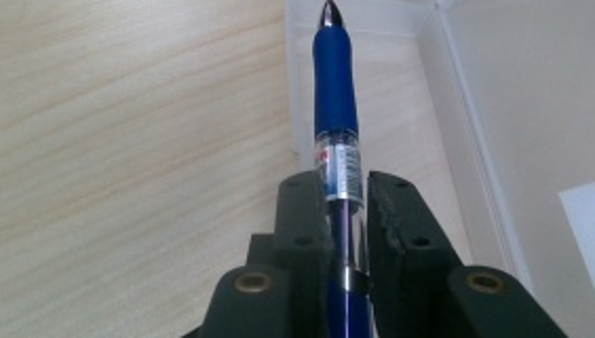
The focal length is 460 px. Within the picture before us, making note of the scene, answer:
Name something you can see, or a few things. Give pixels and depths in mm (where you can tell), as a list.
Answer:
- blue pen (336, 108): 113 mm
- clear plastic case (581, 87)

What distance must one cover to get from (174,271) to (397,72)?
138mm

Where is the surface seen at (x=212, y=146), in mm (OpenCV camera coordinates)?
(-34, -9, 182)

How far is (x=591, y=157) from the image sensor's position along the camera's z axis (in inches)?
6.26

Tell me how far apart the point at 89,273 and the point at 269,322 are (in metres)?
0.109

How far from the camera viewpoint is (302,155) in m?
0.187

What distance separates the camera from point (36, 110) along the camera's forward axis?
0.583 ft

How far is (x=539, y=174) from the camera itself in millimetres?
168

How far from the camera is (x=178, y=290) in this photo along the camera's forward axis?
0.151 meters

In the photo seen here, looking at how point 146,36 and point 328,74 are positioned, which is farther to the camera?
point 146,36

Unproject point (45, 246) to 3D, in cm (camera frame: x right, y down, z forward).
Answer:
(-8.4, 2.6, 15.1)

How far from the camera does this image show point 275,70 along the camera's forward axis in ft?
0.684

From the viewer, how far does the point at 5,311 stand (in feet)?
0.456

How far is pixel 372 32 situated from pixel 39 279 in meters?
0.182

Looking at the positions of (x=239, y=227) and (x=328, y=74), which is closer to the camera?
(x=328, y=74)

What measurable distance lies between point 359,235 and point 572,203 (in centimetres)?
10.3

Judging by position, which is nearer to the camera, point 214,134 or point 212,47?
point 214,134

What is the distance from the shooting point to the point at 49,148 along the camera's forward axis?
170 millimetres
